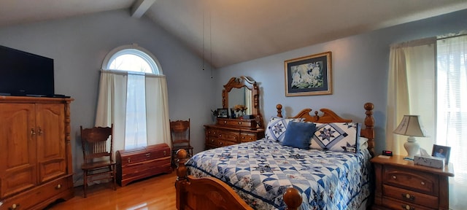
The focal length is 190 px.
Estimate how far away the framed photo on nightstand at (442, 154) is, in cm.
193.3
